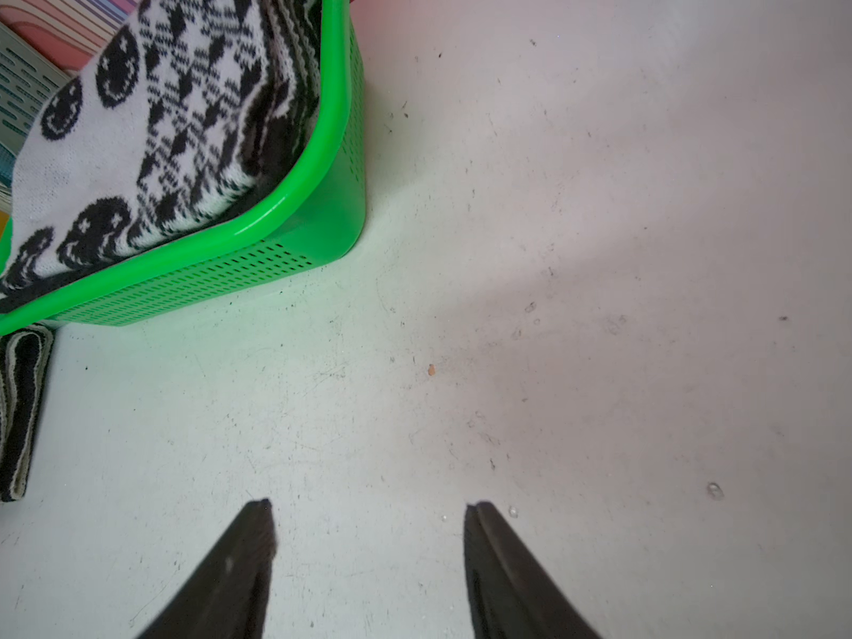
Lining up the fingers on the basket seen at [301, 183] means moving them 37 mm to the left and 66 mm up.
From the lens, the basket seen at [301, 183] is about 169 mm away.
